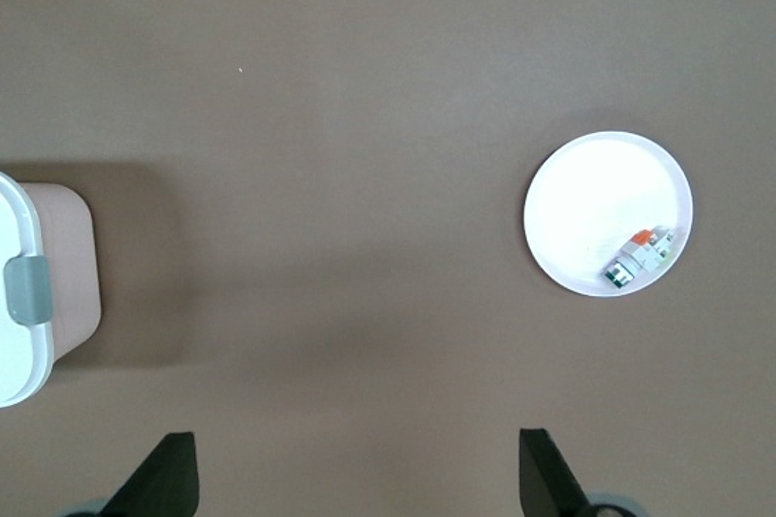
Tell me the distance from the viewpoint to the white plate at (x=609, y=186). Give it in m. 0.614
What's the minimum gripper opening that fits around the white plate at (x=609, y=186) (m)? 0.185
